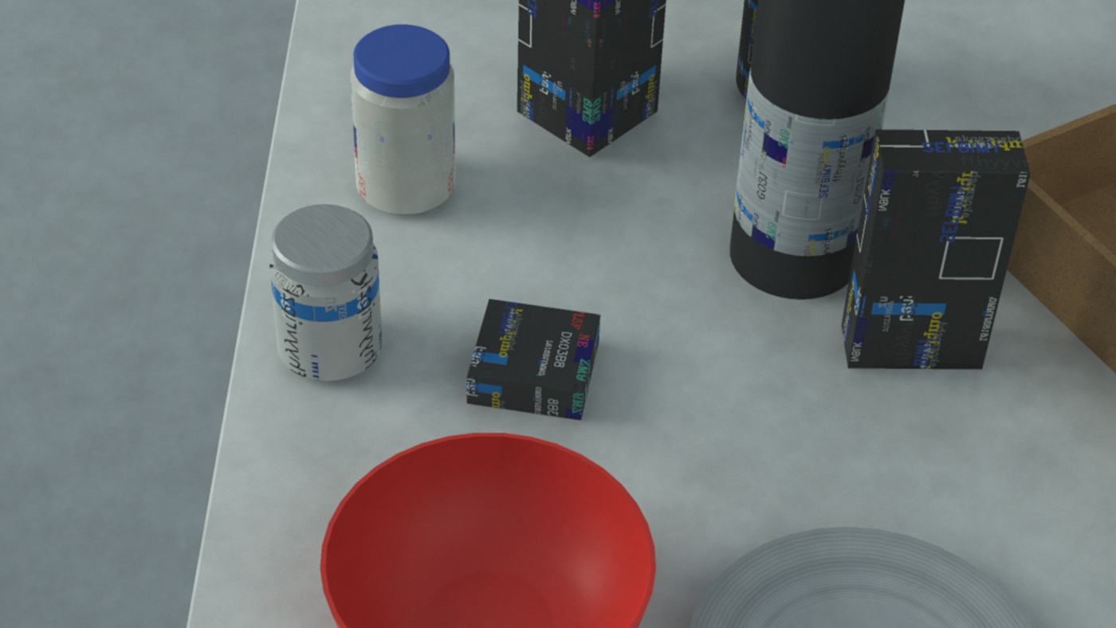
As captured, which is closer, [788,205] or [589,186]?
[788,205]

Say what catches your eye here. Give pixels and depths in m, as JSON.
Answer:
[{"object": "jar", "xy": [325, 292], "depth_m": 1.266}]

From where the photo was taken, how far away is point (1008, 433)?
1309 mm

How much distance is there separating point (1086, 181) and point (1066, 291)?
0.418ft

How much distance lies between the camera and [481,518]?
1.226 m

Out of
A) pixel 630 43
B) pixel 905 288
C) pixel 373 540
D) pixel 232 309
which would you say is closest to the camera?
pixel 373 540

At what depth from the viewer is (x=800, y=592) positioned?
47.52 inches

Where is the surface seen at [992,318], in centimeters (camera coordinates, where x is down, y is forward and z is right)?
(0.3, 131.4, 27.3)

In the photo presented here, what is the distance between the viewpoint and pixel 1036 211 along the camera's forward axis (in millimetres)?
1363

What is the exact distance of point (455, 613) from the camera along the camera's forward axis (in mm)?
1194

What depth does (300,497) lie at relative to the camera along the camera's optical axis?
4.124 ft

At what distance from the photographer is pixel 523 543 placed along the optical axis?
122.3cm

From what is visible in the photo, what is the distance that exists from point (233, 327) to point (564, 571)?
1489 mm

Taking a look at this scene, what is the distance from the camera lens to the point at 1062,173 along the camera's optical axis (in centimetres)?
143.5

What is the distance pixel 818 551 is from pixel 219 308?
5.109 feet

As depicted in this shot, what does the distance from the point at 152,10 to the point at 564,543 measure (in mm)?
2061

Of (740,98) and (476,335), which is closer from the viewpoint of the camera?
(476,335)

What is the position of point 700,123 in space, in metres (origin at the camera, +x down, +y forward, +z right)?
(-0.139, 1.518, 0.103)
